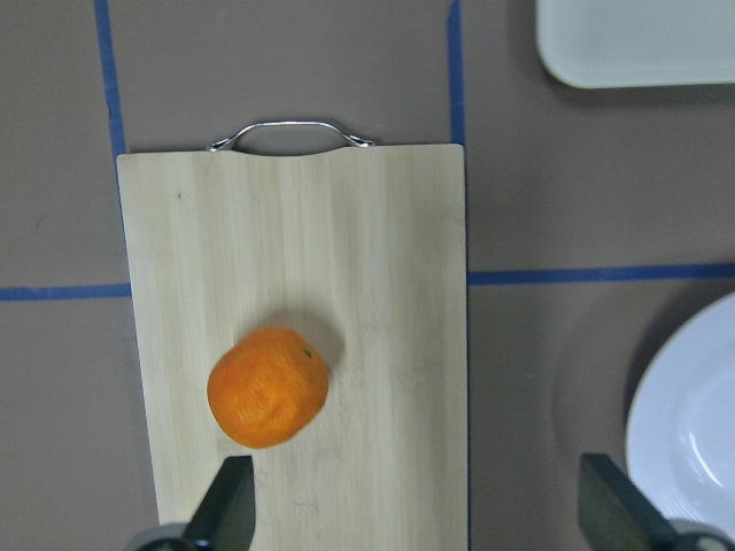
Is it the orange or the plate at (x=680, y=447) that's closer to the camera? Tell me briefly.
Looks like the orange.
Is the orange's width bigger than 50 mm? Write 1 for yes and 0 for no.
1
